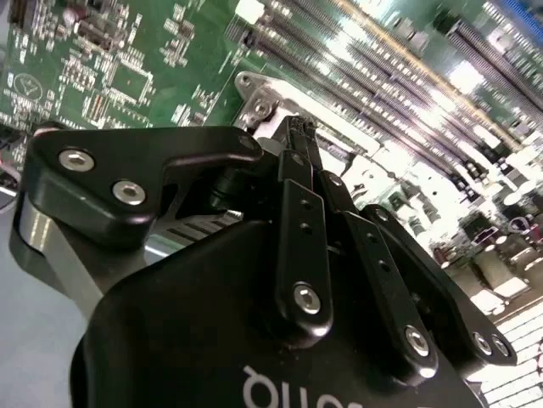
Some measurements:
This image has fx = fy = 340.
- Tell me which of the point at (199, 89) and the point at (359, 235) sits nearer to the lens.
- the point at (359, 235)
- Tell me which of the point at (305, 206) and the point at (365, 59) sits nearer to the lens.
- the point at (305, 206)
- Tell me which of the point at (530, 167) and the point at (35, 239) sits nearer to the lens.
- the point at (35, 239)
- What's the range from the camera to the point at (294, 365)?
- about 6.4 cm
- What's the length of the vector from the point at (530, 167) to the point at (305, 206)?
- about 16.1 cm
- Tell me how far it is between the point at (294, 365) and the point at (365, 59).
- about 13.1 cm
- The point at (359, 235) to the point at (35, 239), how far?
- about 8.4 cm
